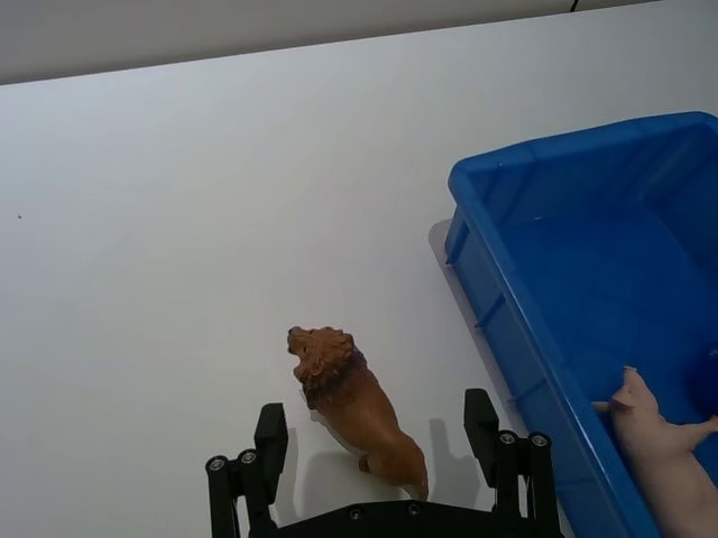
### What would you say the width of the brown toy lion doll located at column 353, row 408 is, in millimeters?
It measures about 31 millimeters.

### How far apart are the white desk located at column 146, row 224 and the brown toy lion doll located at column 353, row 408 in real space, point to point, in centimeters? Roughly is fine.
About 20 centimeters apart.

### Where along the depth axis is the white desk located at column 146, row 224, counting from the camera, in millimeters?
Depth: 296 millimeters.

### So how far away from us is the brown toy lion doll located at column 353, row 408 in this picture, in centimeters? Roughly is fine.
About 19 centimeters.

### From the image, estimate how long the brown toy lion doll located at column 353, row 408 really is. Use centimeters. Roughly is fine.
Roughly 8 centimeters at its longest.

